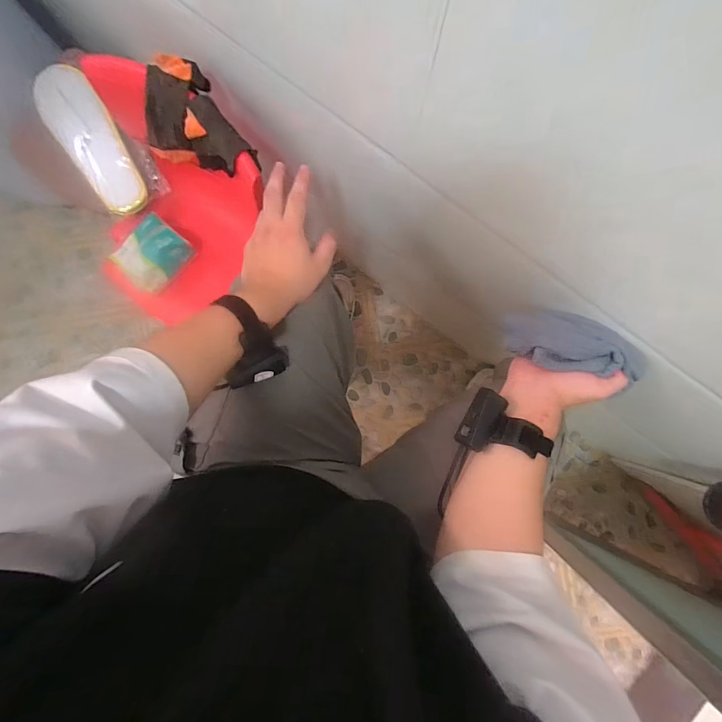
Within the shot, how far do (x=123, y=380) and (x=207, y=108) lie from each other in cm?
38.3

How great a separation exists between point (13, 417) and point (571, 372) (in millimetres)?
519

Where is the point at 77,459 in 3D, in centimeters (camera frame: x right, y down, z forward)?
(-19.3, 6.7, 25.0)

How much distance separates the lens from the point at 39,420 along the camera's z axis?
0.249 m

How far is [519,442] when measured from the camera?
0.412 m

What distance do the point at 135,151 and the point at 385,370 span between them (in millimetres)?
704

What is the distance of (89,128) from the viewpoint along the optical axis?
64.1 centimetres

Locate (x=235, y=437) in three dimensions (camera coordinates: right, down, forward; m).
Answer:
(-0.157, 0.095, 0.459)

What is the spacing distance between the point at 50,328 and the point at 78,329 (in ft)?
0.219

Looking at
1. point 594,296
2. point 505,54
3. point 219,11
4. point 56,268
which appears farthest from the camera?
point 56,268

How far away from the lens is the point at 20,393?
261mm

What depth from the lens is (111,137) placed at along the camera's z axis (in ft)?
2.169

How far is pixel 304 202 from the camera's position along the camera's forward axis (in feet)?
1.411

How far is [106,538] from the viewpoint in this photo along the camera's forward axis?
0.243m

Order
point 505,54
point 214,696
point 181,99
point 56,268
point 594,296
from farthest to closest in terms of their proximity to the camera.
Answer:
point 56,268 → point 181,99 → point 594,296 → point 214,696 → point 505,54

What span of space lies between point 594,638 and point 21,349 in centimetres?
168.0

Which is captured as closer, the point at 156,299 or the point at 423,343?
the point at 156,299

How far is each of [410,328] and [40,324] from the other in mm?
977

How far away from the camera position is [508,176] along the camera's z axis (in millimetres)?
332

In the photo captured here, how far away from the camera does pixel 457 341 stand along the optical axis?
3.297 feet

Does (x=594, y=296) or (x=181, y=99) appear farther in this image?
(x=181, y=99)

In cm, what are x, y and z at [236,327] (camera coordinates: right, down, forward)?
(-12.8, -3.5, 37.7)

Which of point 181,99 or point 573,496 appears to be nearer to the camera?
point 181,99
